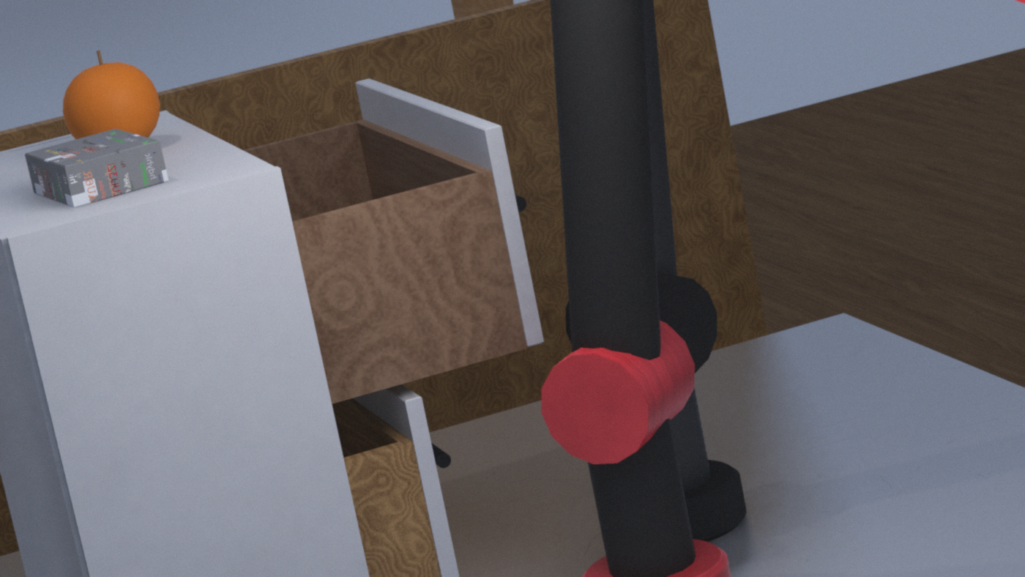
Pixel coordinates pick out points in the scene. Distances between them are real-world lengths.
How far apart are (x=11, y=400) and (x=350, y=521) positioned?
25.9 cm

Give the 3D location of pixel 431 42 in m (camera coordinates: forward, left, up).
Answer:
(2.643, 0.073, 0.221)

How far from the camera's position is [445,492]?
2.31 m

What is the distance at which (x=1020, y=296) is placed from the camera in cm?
520.8

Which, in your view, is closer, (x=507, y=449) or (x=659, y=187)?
(x=659, y=187)

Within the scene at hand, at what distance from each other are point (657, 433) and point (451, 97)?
80.9cm

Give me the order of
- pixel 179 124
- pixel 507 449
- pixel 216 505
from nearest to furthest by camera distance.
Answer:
pixel 216 505 → pixel 179 124 → pixel 507 449

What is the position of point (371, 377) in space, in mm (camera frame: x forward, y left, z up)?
(1965, 94, -59)

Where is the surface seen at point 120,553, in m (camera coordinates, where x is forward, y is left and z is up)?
(1.911, 0.255, -0.172)

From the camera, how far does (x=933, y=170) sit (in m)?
6.26

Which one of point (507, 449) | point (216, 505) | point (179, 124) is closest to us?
point (216, 505)

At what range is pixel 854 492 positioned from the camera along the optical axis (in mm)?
2120

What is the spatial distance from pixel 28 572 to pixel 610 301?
578 millimetres

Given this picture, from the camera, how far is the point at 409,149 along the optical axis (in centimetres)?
211.8

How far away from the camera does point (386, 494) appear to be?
1983mm

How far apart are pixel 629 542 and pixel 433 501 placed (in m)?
0.15

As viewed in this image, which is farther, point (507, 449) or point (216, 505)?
point (507, 449)

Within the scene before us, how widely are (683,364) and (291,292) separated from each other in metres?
0.26

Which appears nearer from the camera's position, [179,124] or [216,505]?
[216,505]

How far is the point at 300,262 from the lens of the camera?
1.92 m

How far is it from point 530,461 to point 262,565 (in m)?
0.44

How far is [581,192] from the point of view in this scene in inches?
73.16

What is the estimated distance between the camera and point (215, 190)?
1.89m
